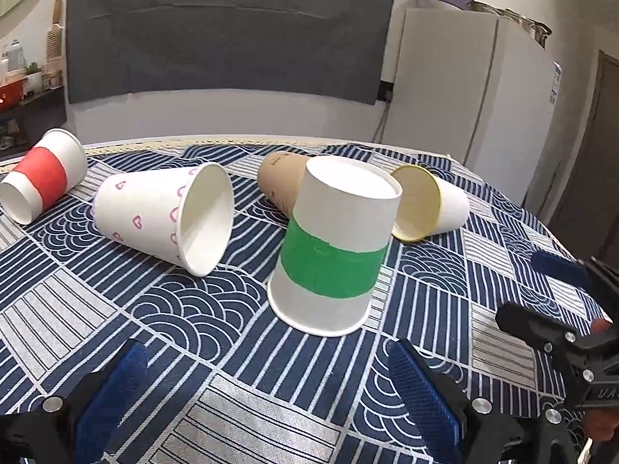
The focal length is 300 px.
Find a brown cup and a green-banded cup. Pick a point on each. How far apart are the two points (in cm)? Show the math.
Brown cup: pixel (278, 179), depth ≈ 24.8 cm
Green-banded cup: pixel (335, 252), depth ≈ 14.7 cm
Difference across the image ≈ 6.8 cm
Depth difference = 24.8 - 14.7 = 10.1 cm
Distance = sqrt(difference across the image^2 + depth difference^2) = sqrt(6.8^2 + 10.1^2) = 12.2 cm
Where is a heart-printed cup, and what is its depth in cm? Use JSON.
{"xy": [165, 218], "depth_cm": 16.4}
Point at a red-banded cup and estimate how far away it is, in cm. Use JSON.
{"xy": [40, 176], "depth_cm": 21.6}
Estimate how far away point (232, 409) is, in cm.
13.4
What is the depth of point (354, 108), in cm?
104.5
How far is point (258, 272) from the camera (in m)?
0.21
